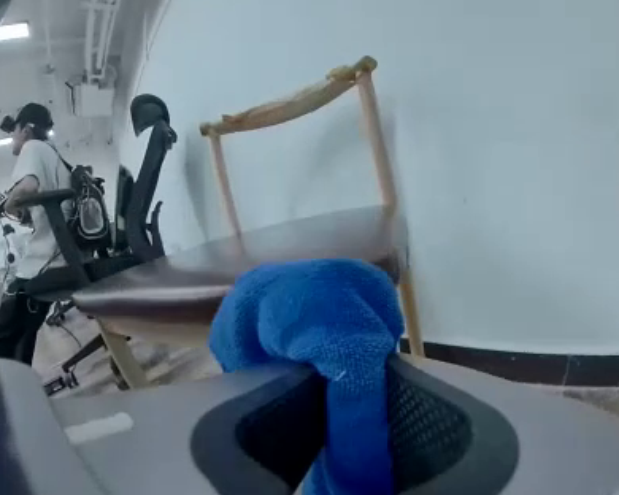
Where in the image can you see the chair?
(281,238)

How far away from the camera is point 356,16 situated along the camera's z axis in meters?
0.39

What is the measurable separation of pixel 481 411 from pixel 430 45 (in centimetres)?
52.1

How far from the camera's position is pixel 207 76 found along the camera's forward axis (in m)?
0.93

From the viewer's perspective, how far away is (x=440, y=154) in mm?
367

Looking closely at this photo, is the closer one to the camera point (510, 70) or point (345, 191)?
point (510, 70)

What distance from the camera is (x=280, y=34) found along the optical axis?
0.57m

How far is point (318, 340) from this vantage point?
0.09 metres

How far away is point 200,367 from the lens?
0.83m

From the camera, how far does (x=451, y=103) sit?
0.33 metres

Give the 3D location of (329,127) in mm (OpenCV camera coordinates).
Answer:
(40, -288, 535)

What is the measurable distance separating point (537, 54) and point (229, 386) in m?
0.52

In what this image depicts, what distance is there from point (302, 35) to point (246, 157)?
1.419 ft

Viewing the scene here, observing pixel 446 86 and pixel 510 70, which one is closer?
pixel 510 70

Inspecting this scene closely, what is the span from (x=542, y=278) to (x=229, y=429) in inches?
18.60

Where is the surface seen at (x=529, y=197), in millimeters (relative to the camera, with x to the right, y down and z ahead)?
(348, -80, 275)

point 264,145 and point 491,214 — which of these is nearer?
point 491,214

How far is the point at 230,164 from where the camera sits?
2.977ft
